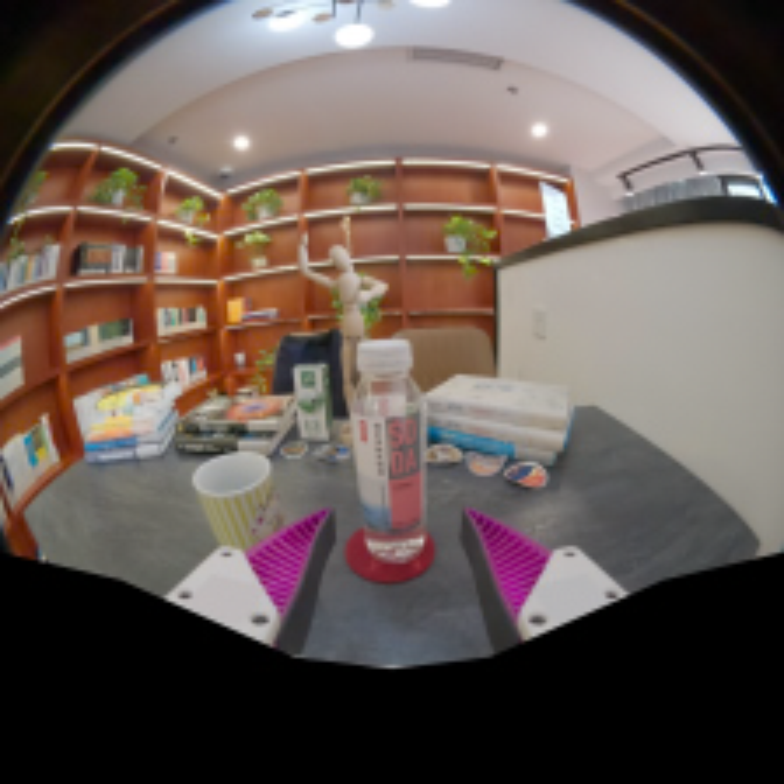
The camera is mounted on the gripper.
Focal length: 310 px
Quick check: the bottle at column 386, row 411 wider than 8.3cm?
(1) Yes
(2) No
Answer:
2
Next: the bottle at column 386, row 411 or the red disc at column 358, row 554, which is closer to the camera?
(1) the bottle
(2) the red disc
Answer:
1
